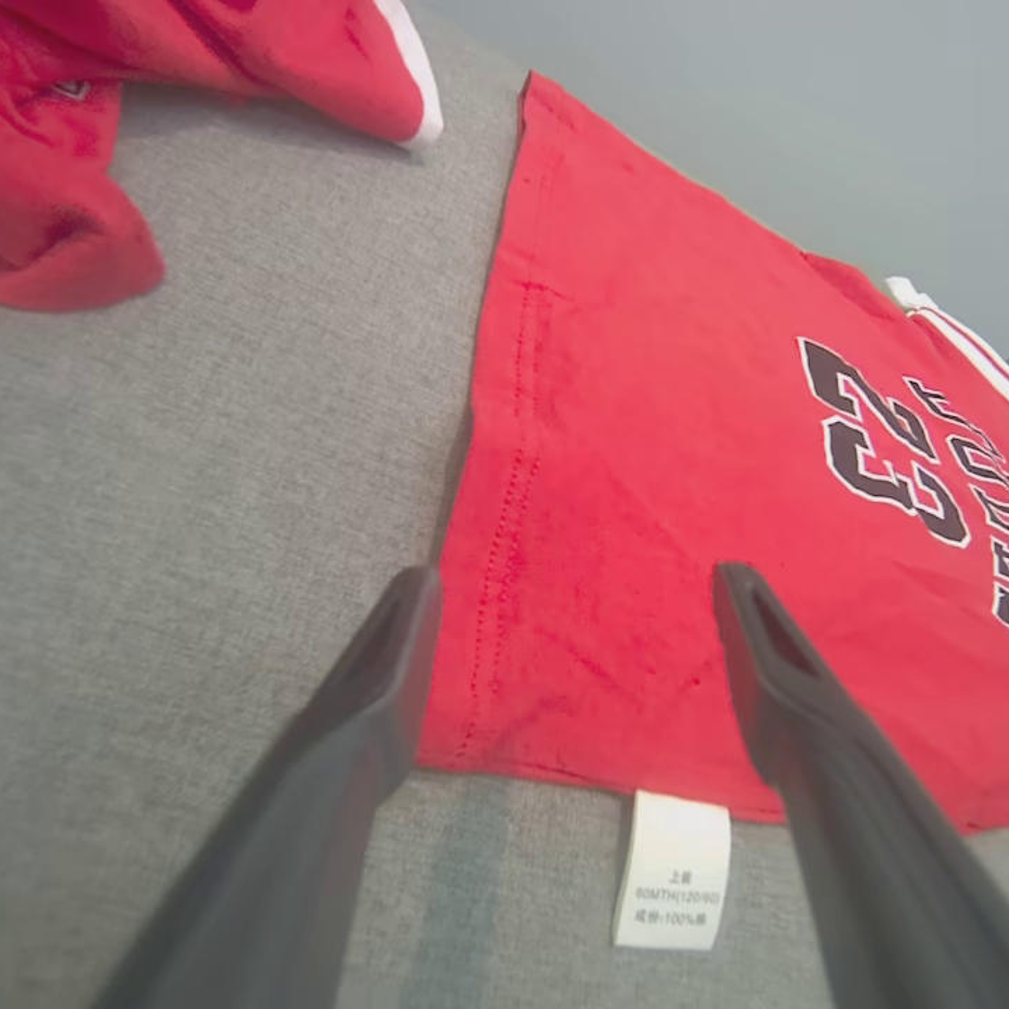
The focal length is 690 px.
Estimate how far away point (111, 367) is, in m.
0.14
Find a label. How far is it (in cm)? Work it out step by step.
Pixel: (678, 856)
Edge pixels: (663, 947), (688, 801)
Span in the image = √((688 − 663)² + (947 − 801)²) = 148 px
Actual span ≈ 3.0 cm
Depth = focal length × actual span ÷ span in the image = 690 × 3.0 ÷ 148 = 14.0 cm
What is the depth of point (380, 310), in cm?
18.4
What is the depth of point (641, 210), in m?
0.29
